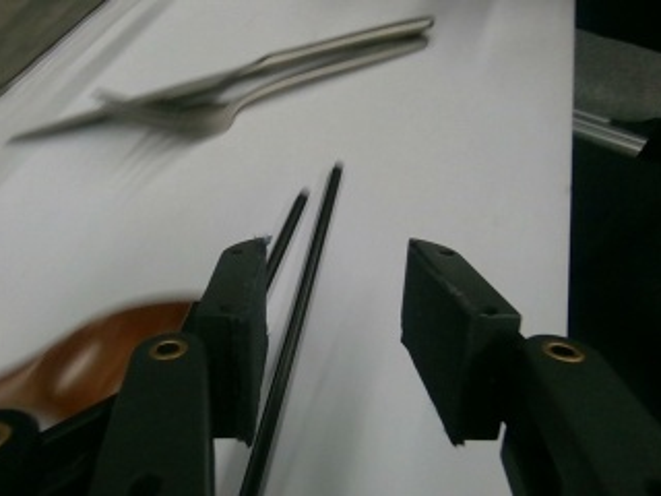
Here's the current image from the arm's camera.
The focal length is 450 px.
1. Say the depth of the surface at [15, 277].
About 0.153 m.
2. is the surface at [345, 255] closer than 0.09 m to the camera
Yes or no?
No.
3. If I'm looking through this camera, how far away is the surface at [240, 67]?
About 0.231 m.
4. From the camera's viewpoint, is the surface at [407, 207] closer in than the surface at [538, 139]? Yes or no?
Yes.
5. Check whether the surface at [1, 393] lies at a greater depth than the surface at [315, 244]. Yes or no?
No.
